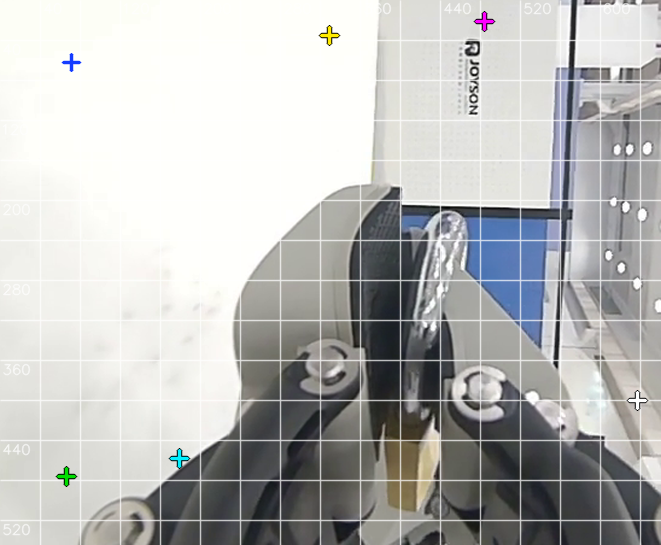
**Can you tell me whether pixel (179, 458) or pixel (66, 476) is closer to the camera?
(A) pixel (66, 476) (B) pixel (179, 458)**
(A)

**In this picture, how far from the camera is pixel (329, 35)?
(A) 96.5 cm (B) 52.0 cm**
(B)

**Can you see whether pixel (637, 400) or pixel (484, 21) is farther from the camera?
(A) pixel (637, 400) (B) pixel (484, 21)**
(A)

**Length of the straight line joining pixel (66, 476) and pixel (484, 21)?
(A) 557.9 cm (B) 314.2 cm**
(B)

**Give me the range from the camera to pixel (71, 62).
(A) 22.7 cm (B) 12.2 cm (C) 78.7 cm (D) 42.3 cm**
(A)

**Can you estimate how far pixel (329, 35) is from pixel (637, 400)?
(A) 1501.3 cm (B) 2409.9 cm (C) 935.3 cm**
(C)

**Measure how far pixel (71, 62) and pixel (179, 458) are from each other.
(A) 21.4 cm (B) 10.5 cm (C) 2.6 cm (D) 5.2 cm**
(A)

